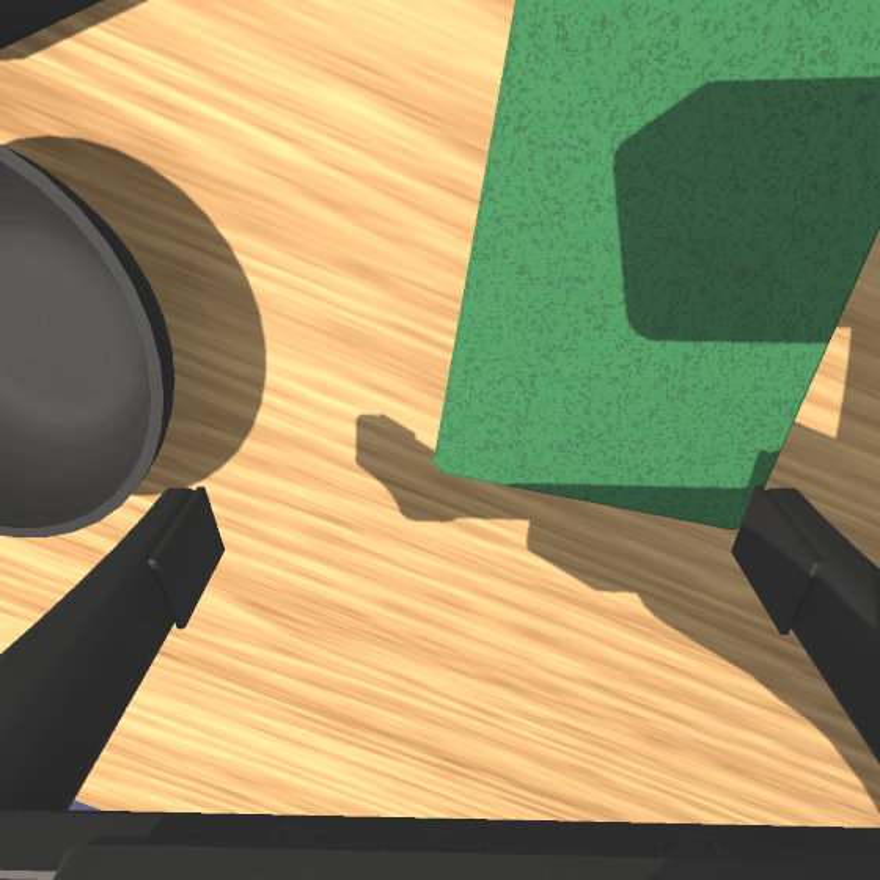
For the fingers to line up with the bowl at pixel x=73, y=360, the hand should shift 11 cm left.
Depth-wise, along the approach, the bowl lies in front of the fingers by 6 cm.
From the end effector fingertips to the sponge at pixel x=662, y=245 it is 6 cm.
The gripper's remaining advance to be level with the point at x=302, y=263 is 6 cm.
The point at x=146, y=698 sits 20 cm from the camera.
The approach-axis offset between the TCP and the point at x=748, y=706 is 3 cm.
